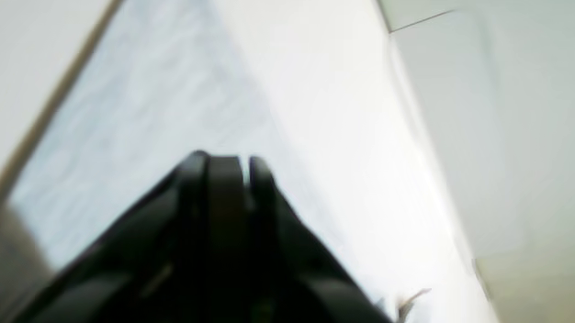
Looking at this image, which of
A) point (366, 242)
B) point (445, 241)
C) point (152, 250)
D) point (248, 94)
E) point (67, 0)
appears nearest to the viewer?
point (152, 250)

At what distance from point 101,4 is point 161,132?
0.057 meters

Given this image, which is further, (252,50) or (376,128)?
(376,128)

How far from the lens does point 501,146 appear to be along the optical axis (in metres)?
0.841

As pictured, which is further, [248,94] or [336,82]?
[336,82]

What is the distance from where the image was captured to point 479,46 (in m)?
0.742

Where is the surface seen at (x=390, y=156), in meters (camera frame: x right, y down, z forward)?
(0.110, -0.004, 0.568)

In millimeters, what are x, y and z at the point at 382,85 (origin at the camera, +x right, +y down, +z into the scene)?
(108, -87, 618)

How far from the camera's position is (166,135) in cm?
21.7

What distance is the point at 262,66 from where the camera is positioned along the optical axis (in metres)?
0.321

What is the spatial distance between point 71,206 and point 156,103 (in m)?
0.071

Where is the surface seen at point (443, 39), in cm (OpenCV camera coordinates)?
(20.9, -16.4, 74.2)

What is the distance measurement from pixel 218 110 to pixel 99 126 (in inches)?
3.40

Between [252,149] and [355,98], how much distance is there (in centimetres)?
23.5

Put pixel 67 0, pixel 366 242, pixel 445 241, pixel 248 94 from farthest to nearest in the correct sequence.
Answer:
pixel 445 241 → pixel 366 242 → pixel 248 94 → pixel 67 0

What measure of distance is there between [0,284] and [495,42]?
2.392ft

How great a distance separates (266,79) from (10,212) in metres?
0.206

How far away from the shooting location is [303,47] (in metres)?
0.398

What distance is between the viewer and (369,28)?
626 millimetres

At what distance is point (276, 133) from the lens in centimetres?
31.2

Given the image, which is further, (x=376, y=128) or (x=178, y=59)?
(x=376, y=128)

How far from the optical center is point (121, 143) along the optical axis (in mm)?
190

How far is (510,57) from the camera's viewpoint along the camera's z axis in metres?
0.746
